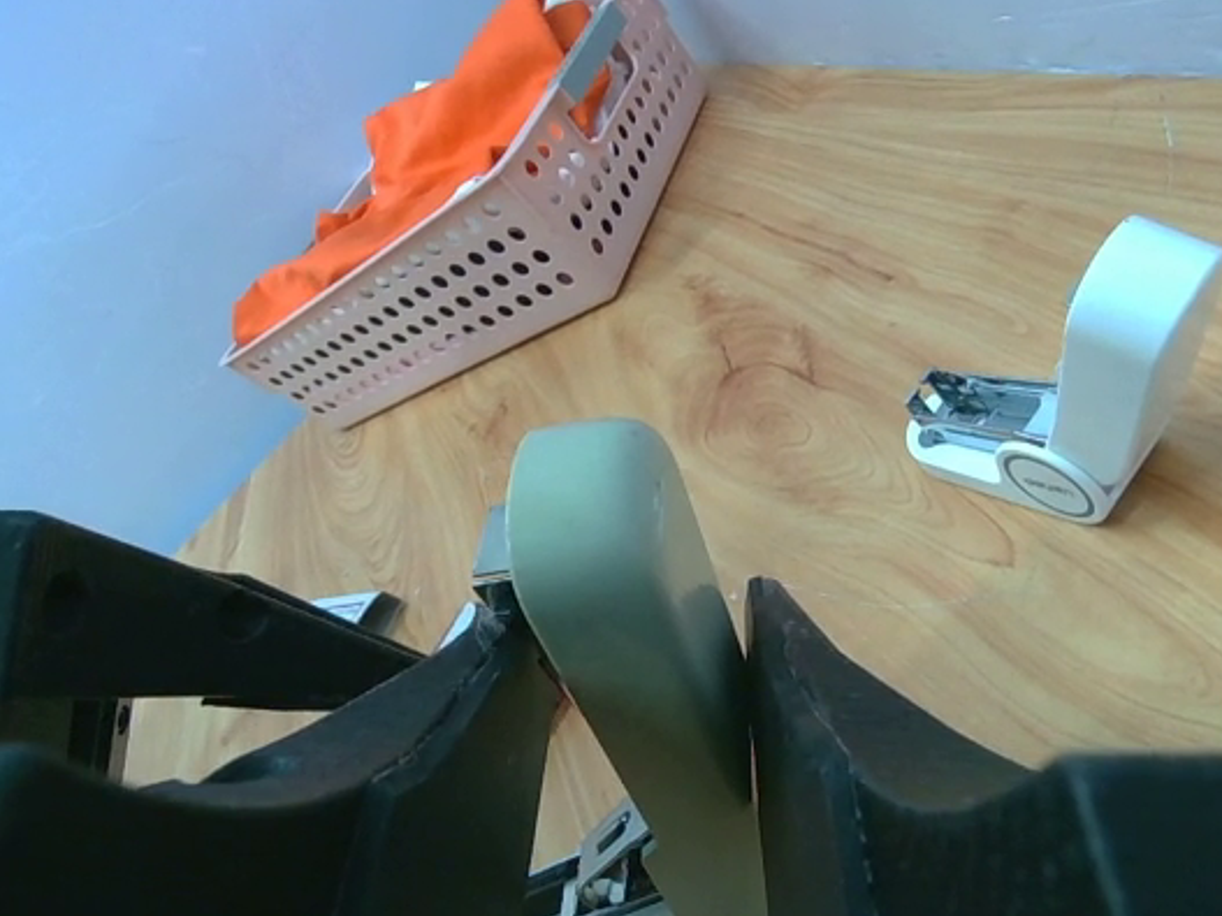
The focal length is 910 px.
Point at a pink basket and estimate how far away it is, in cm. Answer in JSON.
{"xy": [522, 253], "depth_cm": 42.0}
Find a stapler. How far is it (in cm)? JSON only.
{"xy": [1058, 446], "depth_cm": 17.6}
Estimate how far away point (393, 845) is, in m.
0.065
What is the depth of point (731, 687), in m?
0.125
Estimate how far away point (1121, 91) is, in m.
0.281
